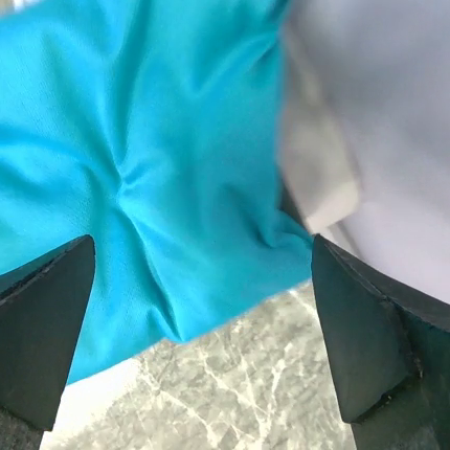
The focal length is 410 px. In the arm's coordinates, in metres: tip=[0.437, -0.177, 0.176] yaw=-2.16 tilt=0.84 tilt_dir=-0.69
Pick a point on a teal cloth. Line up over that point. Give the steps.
Teal cloth: pixel (110, 110)
Spot straight below the gripper: (193, 230)
Offset right in the image ≈ -0.039 m
Offset up in the image ≈ 0.056 m
Image right, in the arm's axes = (cos(yaw), sin(yaw)) = (cos(-2.16), sin(-2.16)) = (-0.556, -0.831)
Image up, in the arm's axes = (-sin(yaw), cos(yaw)) = (0.831, -0.556)
Move = offset right · image right + offset up · image up = -0.039 · (-0.556, -0.831) + 0.056 · (0.831, -0.556) = (0.068, 0.001) m
Target = tip + move = (0.437, -0.177) + (0.068, 0.001) = (0.505, -0.176) m
Length of the move = √(0.068² + 0.001²) = 0.068 m
Lined up before moving (within 0.02 m)? 0.068 ≥ 0.02, so no
